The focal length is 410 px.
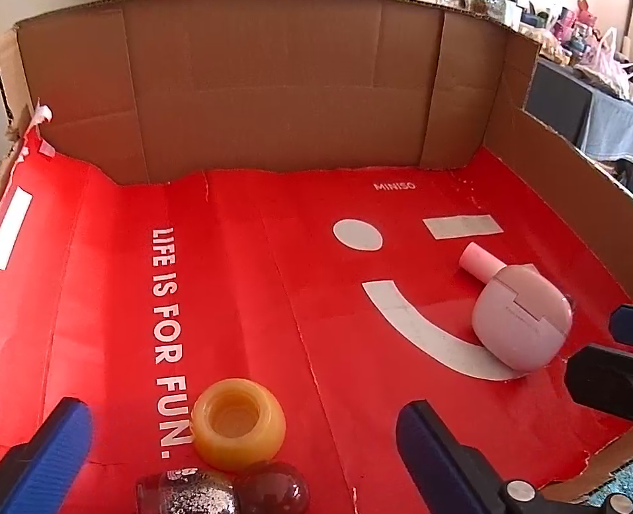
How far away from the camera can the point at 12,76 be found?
0.171 meters

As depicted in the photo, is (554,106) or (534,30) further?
(534,30)

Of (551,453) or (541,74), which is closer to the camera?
(551,453)

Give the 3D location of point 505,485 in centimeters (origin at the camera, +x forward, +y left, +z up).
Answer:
(7.0, -4.3, -4.6)

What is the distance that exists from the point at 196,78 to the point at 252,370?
182 mm

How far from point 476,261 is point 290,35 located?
0.585ft

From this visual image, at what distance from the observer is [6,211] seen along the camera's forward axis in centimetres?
16.3

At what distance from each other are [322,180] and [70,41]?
0.198 meters

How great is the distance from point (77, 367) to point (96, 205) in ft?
0.382

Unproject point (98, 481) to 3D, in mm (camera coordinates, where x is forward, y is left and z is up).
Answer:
(119, 78, -84)

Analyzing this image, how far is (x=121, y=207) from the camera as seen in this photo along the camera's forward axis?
0.243m

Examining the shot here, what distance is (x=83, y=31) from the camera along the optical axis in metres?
0.187

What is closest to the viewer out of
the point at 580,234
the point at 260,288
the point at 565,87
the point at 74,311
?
the point at 74,311

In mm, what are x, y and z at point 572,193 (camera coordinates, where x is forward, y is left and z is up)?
(249, -186, 48)

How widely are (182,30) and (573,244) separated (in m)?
0.291

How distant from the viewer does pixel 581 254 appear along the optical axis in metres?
0.245

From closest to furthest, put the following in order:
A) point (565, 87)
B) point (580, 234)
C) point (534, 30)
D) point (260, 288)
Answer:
point (260, 288) < point (580, 234) < point (565, 87) < point (534, 30)

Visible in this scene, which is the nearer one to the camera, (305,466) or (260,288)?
(305,466)

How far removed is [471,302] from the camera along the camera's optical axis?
0.224 m

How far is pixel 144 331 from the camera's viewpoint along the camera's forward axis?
17.8 centimetres

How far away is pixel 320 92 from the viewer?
10.48 inches

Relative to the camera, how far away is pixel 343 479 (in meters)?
0.138

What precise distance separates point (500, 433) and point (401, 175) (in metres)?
0.213
